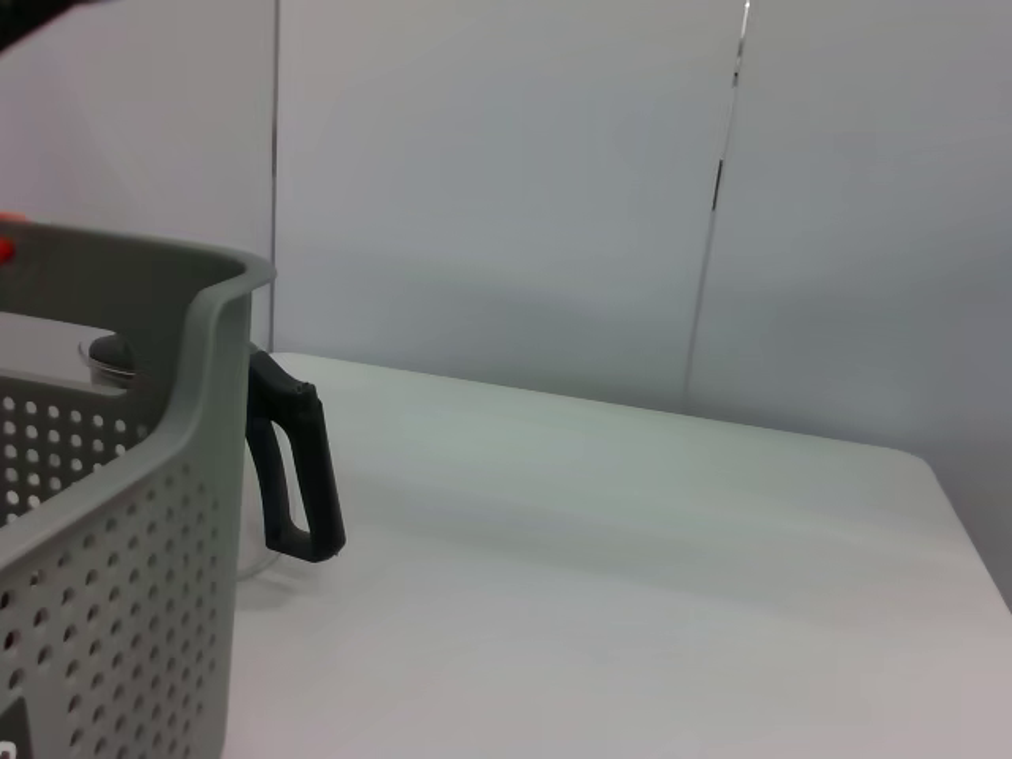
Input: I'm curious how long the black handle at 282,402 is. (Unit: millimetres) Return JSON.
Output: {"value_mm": 103}
